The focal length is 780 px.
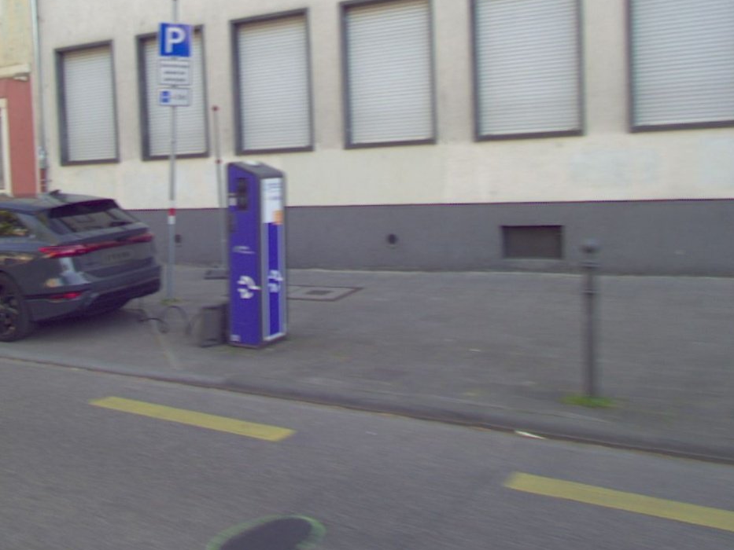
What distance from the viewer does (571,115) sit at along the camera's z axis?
10.4 metres

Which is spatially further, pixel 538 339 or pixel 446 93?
pixel 446 93

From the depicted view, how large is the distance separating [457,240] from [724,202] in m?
3.03

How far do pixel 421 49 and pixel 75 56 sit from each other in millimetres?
6181

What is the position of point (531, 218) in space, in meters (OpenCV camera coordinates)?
(2.03, -0.72, 10.55)

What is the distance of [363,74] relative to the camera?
1118cm

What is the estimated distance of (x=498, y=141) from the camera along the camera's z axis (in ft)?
34.5

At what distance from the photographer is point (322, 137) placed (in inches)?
447

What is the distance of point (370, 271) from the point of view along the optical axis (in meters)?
11.4

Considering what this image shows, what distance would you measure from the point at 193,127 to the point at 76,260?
16.8ft

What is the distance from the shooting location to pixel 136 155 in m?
12.6

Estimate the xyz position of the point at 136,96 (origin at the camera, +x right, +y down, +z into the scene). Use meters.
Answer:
(-3.79, -2.87, 12.40)

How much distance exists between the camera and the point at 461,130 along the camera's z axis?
10694mm

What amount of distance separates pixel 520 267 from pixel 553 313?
6.98 ft

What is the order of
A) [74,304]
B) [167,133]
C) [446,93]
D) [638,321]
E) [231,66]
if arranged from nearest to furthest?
1. [74,304]
2. [638,321]
3. [446,93]
4. [231,66]
5. [167,133]

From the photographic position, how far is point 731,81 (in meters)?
9.75

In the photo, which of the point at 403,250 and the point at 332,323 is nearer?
the point at 332,323

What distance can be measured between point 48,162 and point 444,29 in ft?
23.9

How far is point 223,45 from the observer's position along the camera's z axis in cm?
1173

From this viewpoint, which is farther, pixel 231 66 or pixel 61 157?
pixel 61 157

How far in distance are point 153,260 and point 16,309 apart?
1.72 meters

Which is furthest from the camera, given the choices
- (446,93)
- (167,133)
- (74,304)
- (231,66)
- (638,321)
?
(167,133)

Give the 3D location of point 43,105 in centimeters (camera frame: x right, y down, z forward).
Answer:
(-574, -292, 1311)
